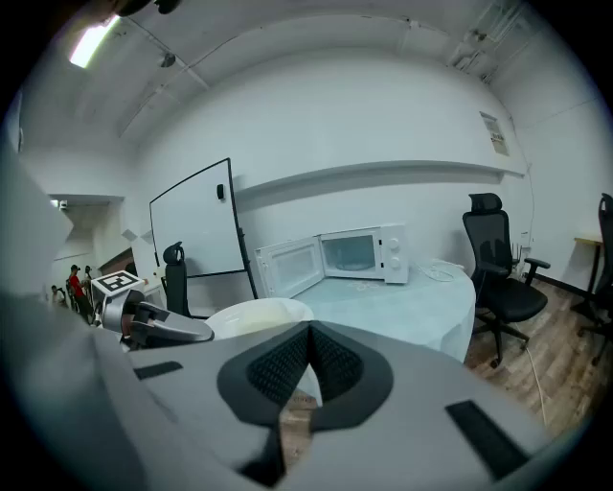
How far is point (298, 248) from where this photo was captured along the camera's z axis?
0.69 metres

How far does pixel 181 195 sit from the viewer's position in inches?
42.32

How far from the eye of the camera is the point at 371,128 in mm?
936

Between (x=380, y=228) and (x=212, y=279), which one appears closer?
(x=380, y=228)

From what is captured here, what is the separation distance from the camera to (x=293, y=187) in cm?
123.4

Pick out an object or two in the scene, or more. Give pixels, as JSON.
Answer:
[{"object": "plate", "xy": [254, 315]}]

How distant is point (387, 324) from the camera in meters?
0.36

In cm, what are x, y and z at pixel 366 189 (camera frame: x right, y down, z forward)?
(49.9, -49.1, 114.6)

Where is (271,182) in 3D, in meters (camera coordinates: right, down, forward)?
(-0.311, -0.540, 1.145)

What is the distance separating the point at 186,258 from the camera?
1.15m

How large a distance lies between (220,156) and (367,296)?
1633mm

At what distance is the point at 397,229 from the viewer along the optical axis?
515 mm

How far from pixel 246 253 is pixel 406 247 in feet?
3.40

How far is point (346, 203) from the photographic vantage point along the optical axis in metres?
1.19

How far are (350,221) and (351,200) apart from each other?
0.573 ft

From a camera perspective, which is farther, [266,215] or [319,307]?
[266,215]

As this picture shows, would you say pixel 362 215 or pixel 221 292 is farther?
pixel 221 292

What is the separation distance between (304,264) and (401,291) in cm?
46.3
